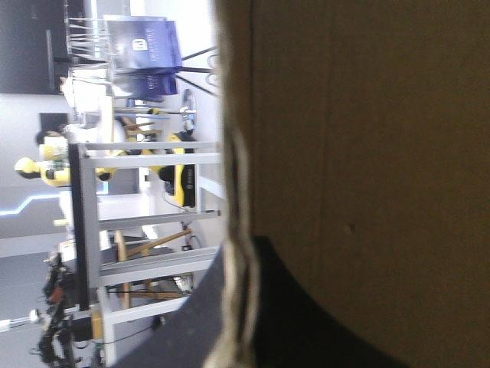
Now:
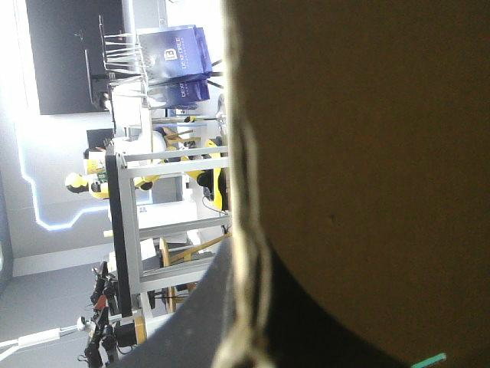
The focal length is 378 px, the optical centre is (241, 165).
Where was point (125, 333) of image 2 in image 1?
[81, 327]
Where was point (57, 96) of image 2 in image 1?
[9, 75]
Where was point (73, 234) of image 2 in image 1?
[20, 222]
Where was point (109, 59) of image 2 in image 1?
[73, 42]
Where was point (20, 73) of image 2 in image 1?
out of view
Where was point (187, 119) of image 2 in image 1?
[151, 111]
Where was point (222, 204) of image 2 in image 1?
[184, 200]
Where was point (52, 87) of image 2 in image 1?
[6, 65]
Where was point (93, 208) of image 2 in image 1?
[43, 196]
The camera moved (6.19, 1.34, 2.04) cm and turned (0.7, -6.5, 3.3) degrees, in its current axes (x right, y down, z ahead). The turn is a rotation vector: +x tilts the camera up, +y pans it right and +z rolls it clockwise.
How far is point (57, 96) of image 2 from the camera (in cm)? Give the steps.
Match in image 1: (9, 75)
Lens distortion: small
With the camera's turn undone = (9, 75) rotated by (-0.7, 6.5, -3.3) degrees = (61, 97)
Shift in x = 61 - 57 = 4 px, too small to triangulate
Depth ≈ 479.5 cm
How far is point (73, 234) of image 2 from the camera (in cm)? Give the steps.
Match in image 1: (20, 222)
Lens distortion: small
With the camera's turn undone = (20, 222) rotated by (-0.7, 6.5, -3.3) degrees = (77, 234)
Shift in x = 77 - 73 = 4 px, too small to triangulate
Depth ≈ 523.3 cm
